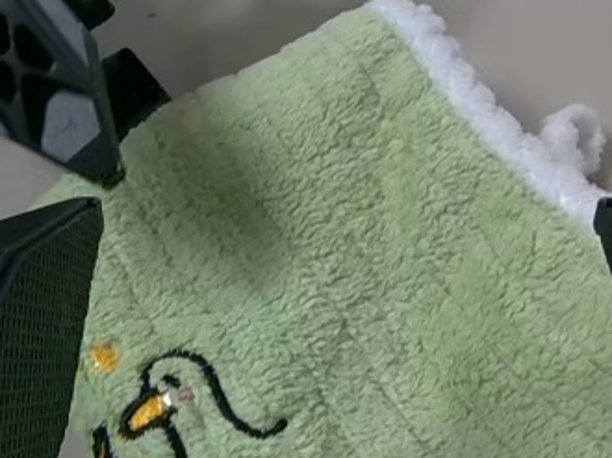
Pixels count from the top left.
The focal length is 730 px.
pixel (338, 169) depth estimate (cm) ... 18.3
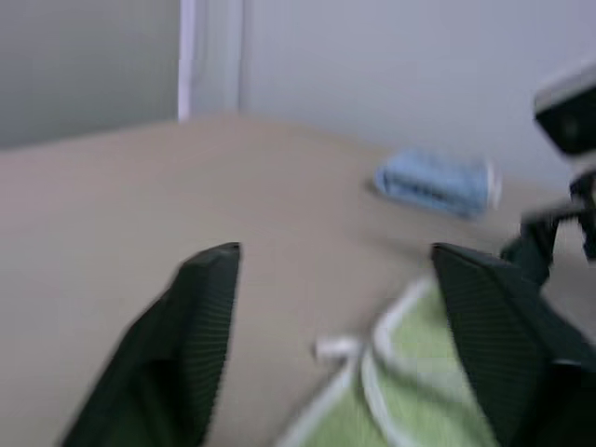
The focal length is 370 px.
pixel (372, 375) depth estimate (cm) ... 19.9
